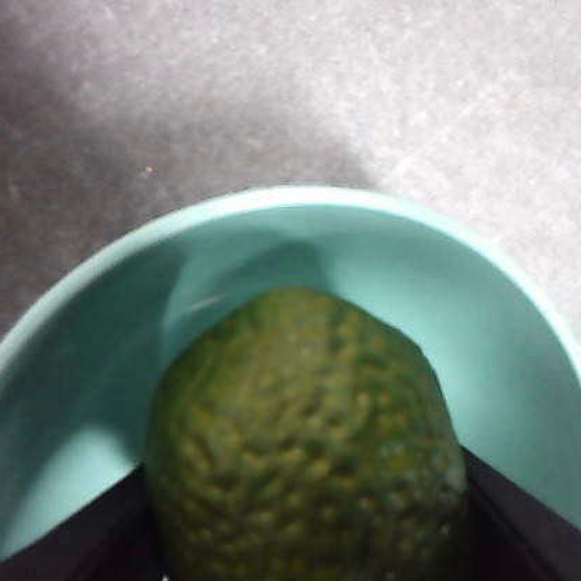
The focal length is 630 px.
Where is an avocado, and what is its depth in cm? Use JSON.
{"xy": [307, 478], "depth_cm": 7.6}
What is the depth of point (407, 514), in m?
0.080
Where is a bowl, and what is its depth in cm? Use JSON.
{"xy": [47, 423], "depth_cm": 11.8}
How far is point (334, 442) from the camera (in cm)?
7.8
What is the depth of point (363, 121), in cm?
16.5
